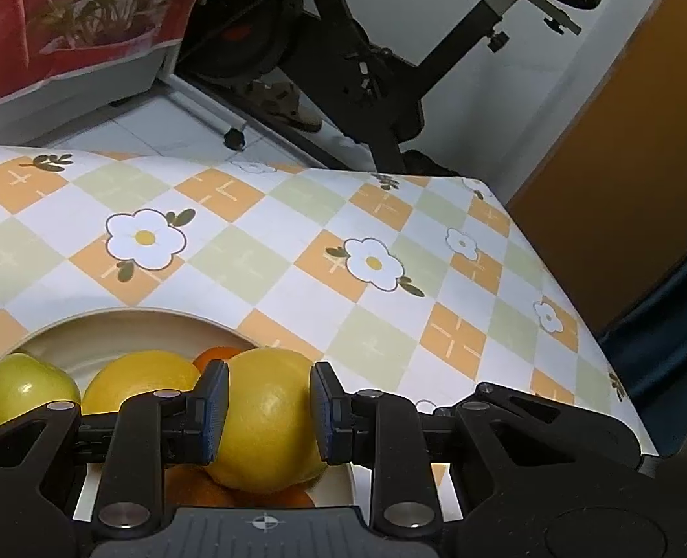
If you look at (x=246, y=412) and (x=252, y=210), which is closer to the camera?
(x=246, y=412)

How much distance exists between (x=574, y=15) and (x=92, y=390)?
1350 mm

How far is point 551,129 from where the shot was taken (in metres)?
1.247

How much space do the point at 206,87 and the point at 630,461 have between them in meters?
1.345

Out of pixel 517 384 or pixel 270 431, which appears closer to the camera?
pixel 270 431

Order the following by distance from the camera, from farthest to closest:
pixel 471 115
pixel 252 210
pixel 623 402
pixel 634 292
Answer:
pixel 471 115
pixel 634 292
pixel 623 402
pixel 252 210

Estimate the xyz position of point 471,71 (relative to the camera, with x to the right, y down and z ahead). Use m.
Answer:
(0.386, -0.584, 1.273)

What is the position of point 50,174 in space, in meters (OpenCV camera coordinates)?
(-0.216, -0.078, 0.308)

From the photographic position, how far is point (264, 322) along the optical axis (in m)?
0.314

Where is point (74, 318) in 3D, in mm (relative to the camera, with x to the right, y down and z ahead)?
(-136, 22, 221)

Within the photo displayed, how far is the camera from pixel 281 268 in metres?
0.352

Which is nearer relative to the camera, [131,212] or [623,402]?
[131,212]

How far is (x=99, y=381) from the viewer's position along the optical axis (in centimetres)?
18.6

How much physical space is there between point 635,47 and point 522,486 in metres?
0.792

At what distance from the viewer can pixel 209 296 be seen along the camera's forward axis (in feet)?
1.008

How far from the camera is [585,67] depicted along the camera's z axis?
3.722 ft

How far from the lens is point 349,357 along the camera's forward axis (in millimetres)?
328

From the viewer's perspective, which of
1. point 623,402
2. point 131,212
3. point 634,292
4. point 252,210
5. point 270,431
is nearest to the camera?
point 270,431

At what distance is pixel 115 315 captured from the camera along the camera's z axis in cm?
23.5

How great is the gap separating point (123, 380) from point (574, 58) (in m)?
1.371

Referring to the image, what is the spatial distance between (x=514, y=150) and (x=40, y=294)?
1.367m

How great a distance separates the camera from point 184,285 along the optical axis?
0.998 ft

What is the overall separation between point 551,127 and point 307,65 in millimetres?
703
